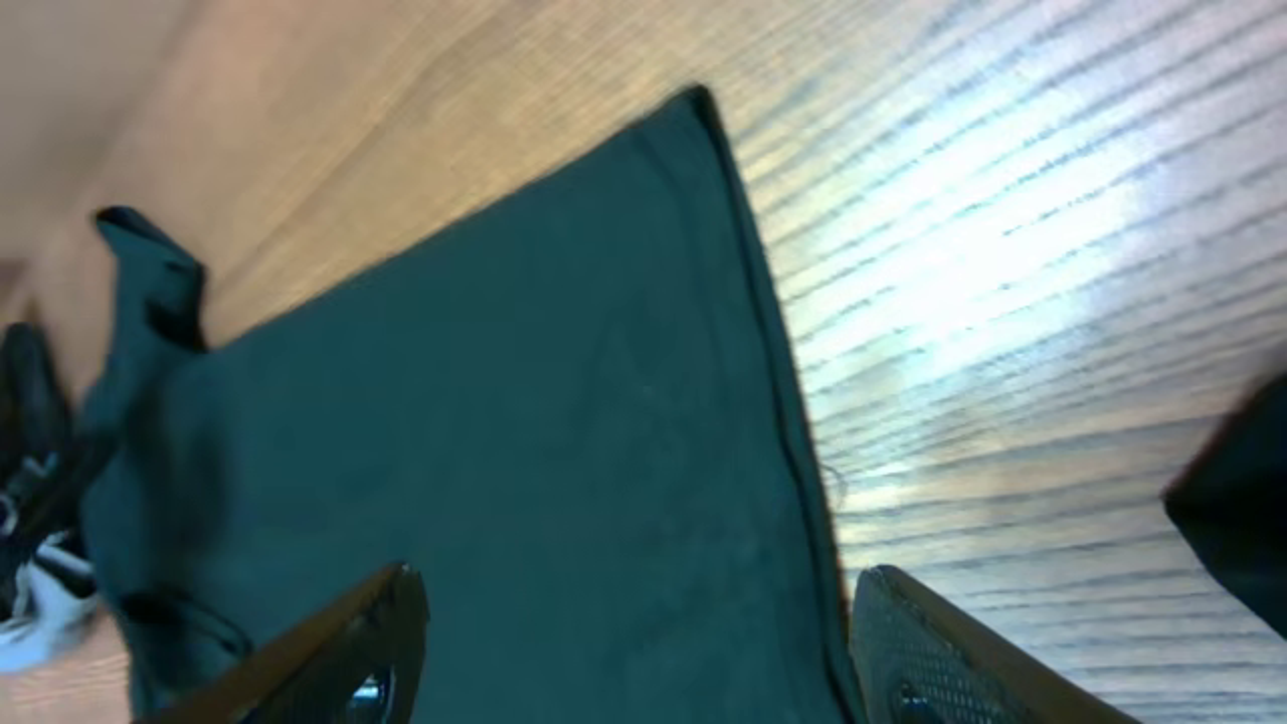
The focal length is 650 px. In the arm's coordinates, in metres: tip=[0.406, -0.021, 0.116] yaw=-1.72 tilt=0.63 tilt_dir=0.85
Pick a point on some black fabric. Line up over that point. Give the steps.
Black fabric: pixel (1227, 501)
Where the gripper would land: (852, 439)
Error right in the picture ≈ 0.086 m
Error up in the picture ≈ -0.003 m
Picture right, in the arm's axes = (cos(yaw), sin(yaw)) = (cos(-1.72), sin(-1.72)) = (-0.149, -0.989)
Picture up, in the arm's axes = (-sin(yaw), cos(yaw)) = (0.989, -0.149)
Move = error right × picture right + error up × picture up = 0.086 × (-0.149, -0.989) + (-0.003) × (0.989, -0.149) = (-0.016, -0.085) m
New position = tip + move = (0.406, -0.021) + (-0.016, -0.085) = (0.390, -0.106) m
Distance to move = √((-0.016)² + (-0.085)²) = 0.086 m
Lined up before moving (within 0.02 m)? 0.086 ≥ 0.02, so no
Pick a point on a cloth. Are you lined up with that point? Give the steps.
Cloth: pixel (511, 421)
Where the gripper would land: (852, 439)
Error right in the picture ≈ -0.142 m
Error up in the picture ≈ -0.010 m (as if seen from straight overhead; perspective puts the point's pixel above the landing spot)
Picture right, in the arm's axes = (cos(yaw), sin(yaw)) = (cos(-1.72), sin(-1.72)) = (-0.149, -0.989)
Picture up, in the arm's axes = (-sin(yaw), cos(yaw)) = (0.989, -0.149)
Move = error right × picture right + error up × picture up = -0.142 × (-0.149, -0.989) + (-0.010) × (0.989, -0.149) = (0.011, 0.142) m
New position = tip + move = (0.406, -0.021) + (0.011, 0.142) = (0.417, 0.121) m
Distance to move = √(0.011² + 0.142²) = 0.142 m
Lined up (within 0.02 m)? 0.142 ≥ 0.02, so no
